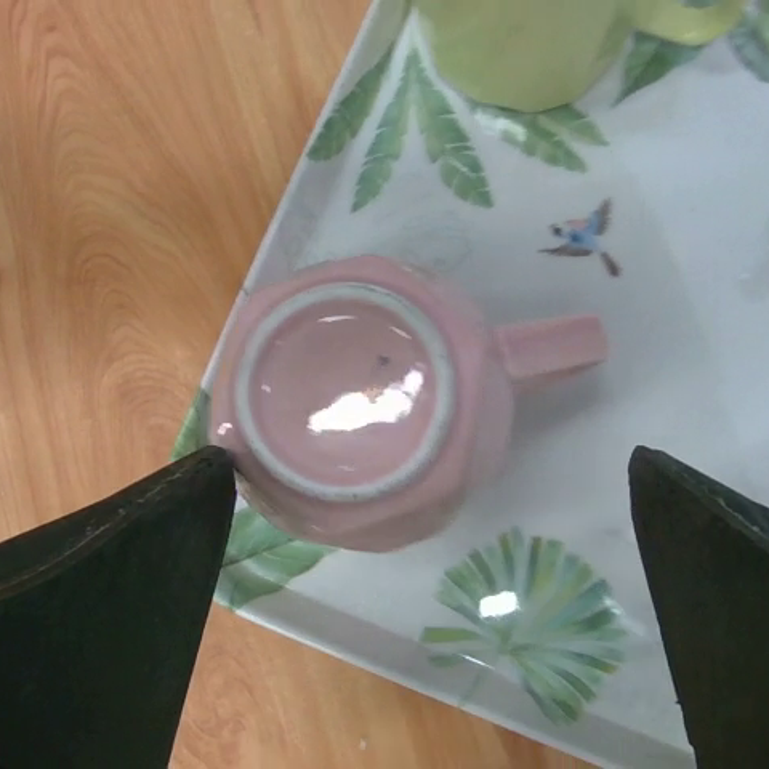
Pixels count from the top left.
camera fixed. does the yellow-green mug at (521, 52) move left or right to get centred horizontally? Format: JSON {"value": "left"}
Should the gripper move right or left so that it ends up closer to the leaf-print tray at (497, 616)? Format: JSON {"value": "right"}
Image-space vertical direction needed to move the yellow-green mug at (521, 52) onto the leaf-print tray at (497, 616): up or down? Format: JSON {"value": "down"}
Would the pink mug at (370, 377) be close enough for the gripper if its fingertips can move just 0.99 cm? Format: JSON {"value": false}
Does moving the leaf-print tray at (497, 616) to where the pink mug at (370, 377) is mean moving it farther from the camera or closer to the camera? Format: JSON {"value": "closer"}
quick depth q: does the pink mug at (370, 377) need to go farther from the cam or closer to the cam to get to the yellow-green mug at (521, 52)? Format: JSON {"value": "farther"}
